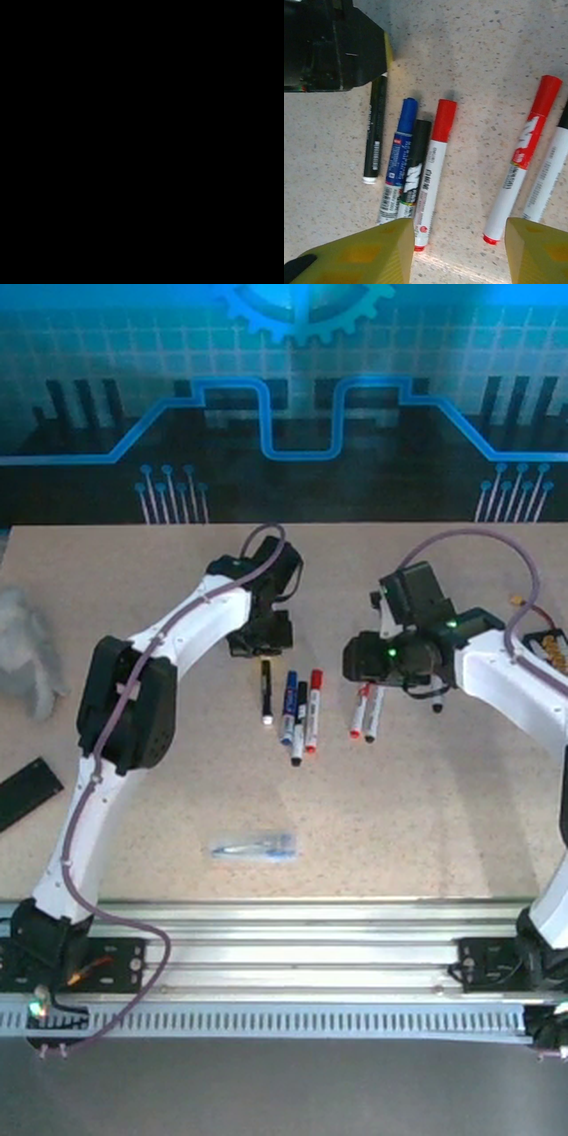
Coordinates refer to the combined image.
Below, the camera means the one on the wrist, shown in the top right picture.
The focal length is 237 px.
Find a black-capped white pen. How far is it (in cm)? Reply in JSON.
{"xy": [555, 160], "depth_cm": 17.8}
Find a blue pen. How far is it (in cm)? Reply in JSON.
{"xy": [397, 158], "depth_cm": 22.4}
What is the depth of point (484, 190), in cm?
21.2
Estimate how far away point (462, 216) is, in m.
0.219
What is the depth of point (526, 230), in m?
0.077
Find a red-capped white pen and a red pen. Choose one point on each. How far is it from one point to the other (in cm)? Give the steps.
Red-capped white pen: pixel (435, 170), depth ≈ 21.5 cm
Red pen: pixel (525, 156), depth ≈ 18.6 cm
Difference in the image plane ≈ 7.5 cm
Depth difference = 21.5 - 18.6 = 2.9 cm
Total distance = √(difference in the image plane² + depth difference²) = √(7.5² + 2.9²) = 8.0 cm
